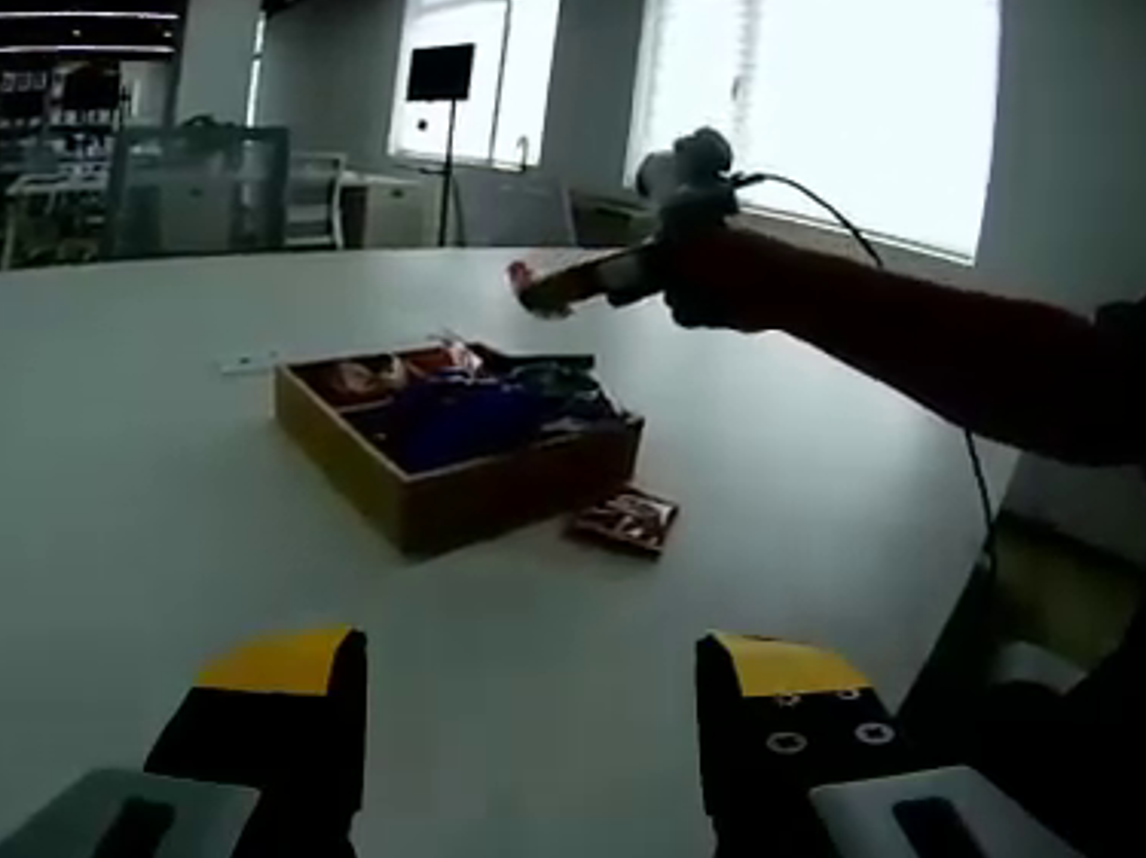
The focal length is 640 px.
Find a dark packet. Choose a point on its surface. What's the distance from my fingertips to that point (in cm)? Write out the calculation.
Where the fingertips would meet: pixel (509, 588), depth ≈ 12.4 cm
Dark packet: pixel (624, 520), depth ≈ 39.6 cm
Ahead = object depth - fingertip depth = 39.6 - 12.4 = 27.2 cm
Right of the fingertips ≈ 6.8 cm
Down from the fingertips ≈ 6.4 cm
Straight-line distance = sqrt(ahead^2 + right^2 + down^2) = sqrt(27.2^2 + 6.8^2 + 6.4^2) = 28.8 cm
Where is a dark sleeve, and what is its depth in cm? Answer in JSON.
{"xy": [945, 355], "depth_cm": 34.7}
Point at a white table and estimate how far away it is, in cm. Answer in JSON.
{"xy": [29, 483], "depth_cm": 32.3}
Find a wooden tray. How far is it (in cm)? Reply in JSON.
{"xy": [456, 447], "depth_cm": 37.5}
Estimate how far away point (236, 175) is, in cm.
131.8
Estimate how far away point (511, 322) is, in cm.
85.8
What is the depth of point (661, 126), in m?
2.93
